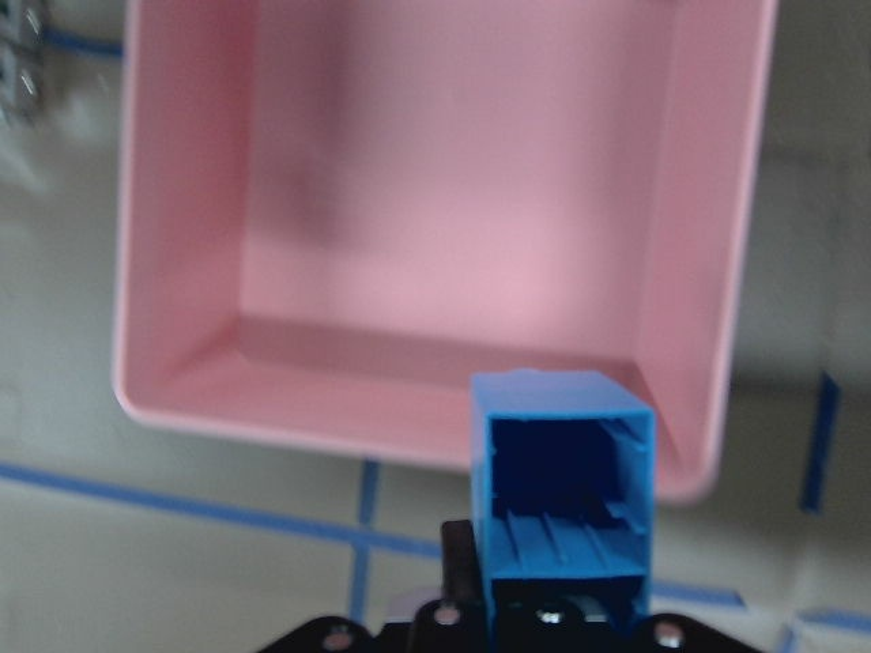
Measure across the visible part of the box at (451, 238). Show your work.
True size ≈ 24.9 cm
Edge pixels: (119, 224), (743, 252)
Size in pixels = sqrt((743 - 119)^2 + (252 - 224)^2) = 625 px
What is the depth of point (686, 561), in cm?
35.0
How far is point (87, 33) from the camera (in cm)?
35.3
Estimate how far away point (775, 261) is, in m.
0.33
